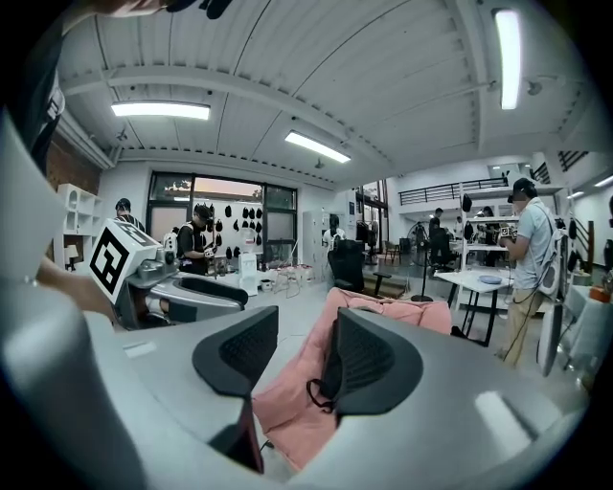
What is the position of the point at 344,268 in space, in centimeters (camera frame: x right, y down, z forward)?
(48.8, 39.1, 178.4)

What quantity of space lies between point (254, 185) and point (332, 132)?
2369mm

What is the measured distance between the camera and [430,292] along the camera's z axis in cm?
235.7

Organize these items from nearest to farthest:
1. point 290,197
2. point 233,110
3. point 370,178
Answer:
point 233,110, point 370,178, point 290,197

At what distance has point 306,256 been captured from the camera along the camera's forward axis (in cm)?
371.5

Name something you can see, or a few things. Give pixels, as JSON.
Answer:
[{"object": "mat", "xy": [283, 397]}, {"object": "black strap", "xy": [313, 392]}]

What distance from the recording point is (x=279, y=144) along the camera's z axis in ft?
7.903

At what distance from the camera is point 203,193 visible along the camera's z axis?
2767mm

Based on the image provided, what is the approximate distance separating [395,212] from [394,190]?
49.56 inches

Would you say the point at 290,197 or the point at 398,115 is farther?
the point at 290,197

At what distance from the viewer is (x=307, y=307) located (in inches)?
93.63

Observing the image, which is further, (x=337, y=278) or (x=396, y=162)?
(x=396, y=162)

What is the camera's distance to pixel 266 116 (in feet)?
5.509

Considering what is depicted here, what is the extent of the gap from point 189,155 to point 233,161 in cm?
94.1

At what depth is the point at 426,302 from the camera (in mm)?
567

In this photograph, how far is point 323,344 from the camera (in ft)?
2.032

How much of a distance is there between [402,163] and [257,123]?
315.3cm

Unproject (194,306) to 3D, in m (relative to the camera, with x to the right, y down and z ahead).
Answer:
(-0.103, 0.064, 0.107)
